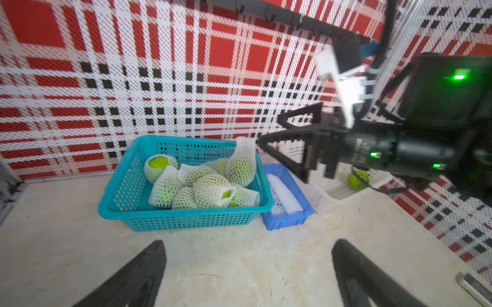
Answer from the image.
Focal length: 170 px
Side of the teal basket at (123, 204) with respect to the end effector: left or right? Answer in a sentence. Measured against the claw, the teal basket at (123, 204) lies left.
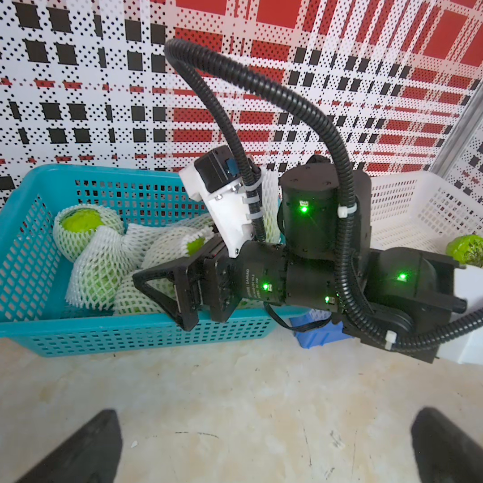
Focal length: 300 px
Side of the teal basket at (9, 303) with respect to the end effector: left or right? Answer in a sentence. Measured against the claw, the teal basket at (9, 303) lies left.
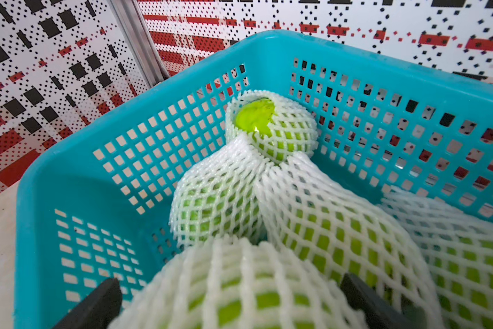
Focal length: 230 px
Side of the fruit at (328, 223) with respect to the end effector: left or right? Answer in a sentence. Measured against the claw, the fruit at (328, 223) lies right.
